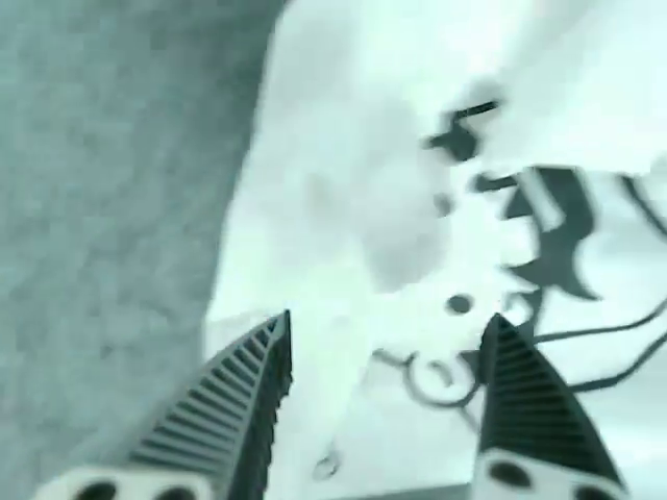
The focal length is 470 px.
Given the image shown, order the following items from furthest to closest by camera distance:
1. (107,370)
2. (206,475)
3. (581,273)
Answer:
1. (107,370)
2. (581,273)
3. (206,475)

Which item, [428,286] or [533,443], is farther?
[428,286]

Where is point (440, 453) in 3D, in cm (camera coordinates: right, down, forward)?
(4.8, 8.6, 19.8)

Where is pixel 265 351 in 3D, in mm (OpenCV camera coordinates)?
(-13, 24, 107)

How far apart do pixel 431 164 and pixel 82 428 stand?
214 millimetres

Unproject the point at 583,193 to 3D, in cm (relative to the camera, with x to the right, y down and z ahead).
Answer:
(8.7, -1.8, 15.9)

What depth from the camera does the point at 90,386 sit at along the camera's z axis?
234 mm

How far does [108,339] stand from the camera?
0.225 metres

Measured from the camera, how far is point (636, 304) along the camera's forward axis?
0.167 meters

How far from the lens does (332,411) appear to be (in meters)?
0.194

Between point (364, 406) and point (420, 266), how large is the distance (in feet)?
0.205

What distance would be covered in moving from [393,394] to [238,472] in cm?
12.0

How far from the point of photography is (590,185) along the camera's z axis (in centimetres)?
15.8

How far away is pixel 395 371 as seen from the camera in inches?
7.32

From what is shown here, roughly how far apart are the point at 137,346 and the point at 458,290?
0.150 metres

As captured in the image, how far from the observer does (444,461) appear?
0.199 meters

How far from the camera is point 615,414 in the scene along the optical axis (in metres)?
0.180

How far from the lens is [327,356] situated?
0.610 ft

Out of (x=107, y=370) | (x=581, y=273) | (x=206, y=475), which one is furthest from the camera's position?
(x=107, y=370)

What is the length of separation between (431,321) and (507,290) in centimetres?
2.9

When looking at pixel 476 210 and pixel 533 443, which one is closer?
pixel 533 443

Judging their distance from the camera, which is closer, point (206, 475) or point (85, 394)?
point (206, 475)

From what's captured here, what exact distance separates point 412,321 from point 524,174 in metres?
0.066
